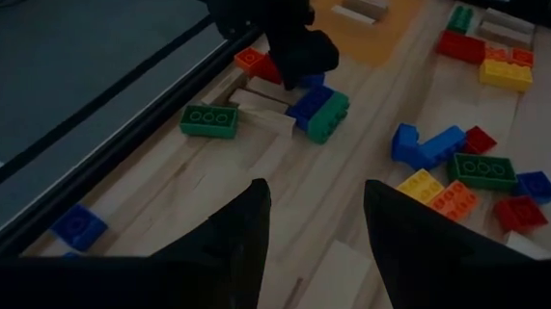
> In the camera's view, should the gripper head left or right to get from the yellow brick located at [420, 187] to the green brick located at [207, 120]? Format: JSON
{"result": "left"}
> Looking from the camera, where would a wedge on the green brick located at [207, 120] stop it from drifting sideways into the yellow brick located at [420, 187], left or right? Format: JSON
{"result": "right"}
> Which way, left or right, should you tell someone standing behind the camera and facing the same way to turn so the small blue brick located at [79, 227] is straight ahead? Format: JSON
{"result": "left"}
